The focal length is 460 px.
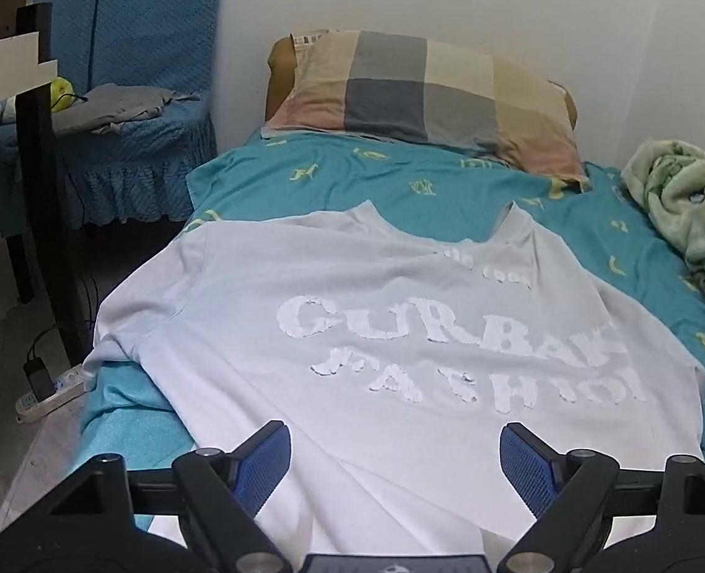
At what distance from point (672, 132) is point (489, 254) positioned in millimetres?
1109

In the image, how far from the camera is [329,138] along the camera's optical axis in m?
0.88

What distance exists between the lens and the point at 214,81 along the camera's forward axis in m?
1.24

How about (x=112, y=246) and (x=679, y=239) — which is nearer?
(x=679, y=239)

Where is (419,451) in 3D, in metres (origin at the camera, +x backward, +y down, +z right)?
(-0.272, 0.102, 0.041)

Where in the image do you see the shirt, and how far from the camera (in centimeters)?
(380,334), 37.0 centimeters

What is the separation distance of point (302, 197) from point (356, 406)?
15.42 inches

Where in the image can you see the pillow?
(424,99)

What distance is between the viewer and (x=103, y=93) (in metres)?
1.01

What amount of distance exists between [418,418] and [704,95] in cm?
130.4

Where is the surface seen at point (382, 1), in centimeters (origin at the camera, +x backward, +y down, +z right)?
(-112.6, -80.6, 6.5)

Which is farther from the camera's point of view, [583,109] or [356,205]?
[583,109]

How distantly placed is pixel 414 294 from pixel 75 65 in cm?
122.8

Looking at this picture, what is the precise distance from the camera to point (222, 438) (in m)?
0.25

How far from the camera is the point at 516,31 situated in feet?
3.81

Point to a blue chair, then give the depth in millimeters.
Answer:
(132, 74), 1114 millimeters

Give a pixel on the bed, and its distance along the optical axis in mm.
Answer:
(455, 186), 738 mm

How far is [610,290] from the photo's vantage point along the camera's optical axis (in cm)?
45.5

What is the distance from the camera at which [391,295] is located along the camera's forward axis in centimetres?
41.1

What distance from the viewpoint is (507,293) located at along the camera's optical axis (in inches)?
16.94

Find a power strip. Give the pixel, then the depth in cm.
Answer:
(49, 393), 73.5 cm
